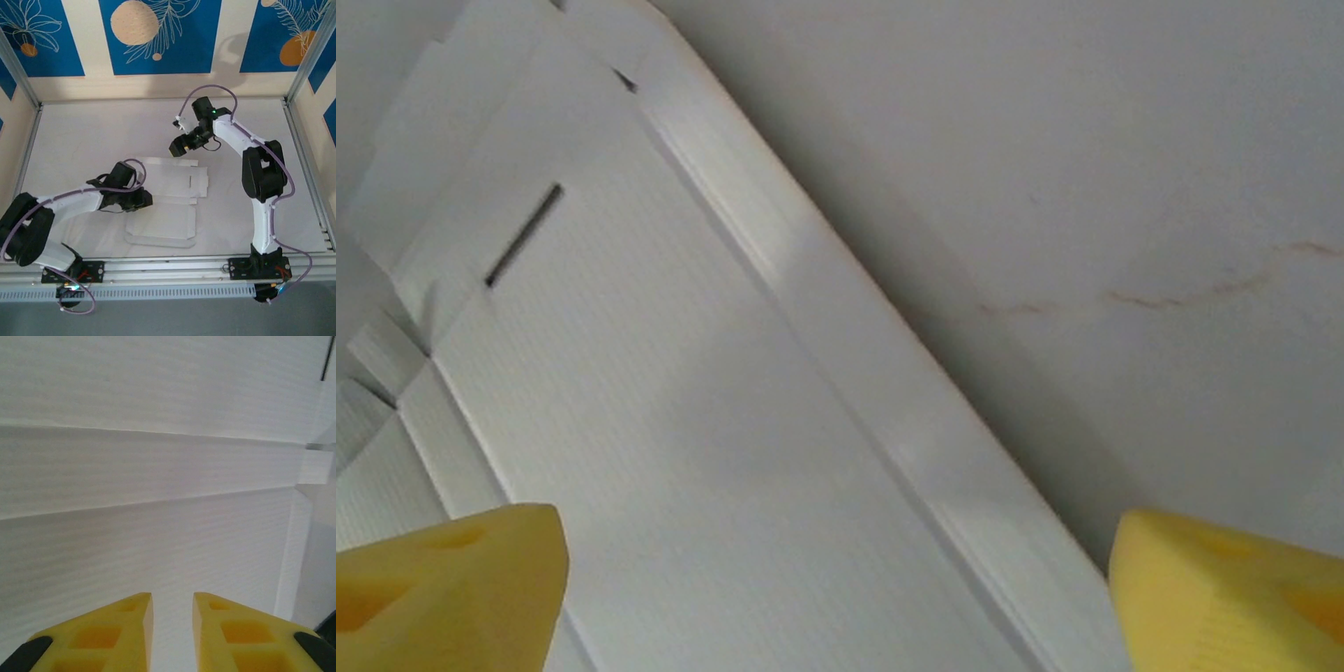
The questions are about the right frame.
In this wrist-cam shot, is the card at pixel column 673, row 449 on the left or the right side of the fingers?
Left.
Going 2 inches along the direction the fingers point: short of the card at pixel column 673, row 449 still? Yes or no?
Yes.
